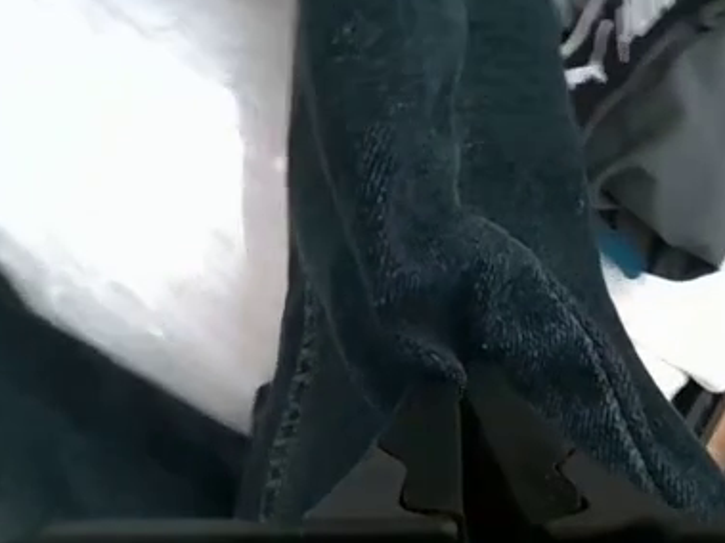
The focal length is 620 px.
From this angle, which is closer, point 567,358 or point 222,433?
point 567,358

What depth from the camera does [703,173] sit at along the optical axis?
23.9 centimetres

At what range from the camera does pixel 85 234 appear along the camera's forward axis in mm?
265

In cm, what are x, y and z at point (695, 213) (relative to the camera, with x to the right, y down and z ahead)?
(13.4, -2.3, 24.3)

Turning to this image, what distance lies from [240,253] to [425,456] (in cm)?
21.4

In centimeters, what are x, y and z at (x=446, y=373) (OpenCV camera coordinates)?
(1.4, 1.6, 9.8)

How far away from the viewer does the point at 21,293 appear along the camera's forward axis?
262mm

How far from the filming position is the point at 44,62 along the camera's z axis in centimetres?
26.5

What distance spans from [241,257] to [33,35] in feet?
0.407

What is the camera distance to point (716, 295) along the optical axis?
303mm

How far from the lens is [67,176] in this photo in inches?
10.43

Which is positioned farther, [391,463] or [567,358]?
[567,358]

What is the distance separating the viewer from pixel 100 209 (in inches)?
10.47

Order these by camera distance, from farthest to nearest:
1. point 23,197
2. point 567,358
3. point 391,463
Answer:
point 23,197
point 567,358
point 391,463

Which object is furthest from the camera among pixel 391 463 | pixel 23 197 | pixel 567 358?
pixel 23 197

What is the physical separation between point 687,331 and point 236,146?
23.4 centimetres

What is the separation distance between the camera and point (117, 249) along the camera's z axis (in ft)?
0.874

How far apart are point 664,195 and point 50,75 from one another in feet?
0.832

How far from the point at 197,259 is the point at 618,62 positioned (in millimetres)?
188

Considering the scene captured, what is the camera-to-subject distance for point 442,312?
0.108 m

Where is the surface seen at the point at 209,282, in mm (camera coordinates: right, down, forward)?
(-66, 5, 272)

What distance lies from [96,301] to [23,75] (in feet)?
0.318
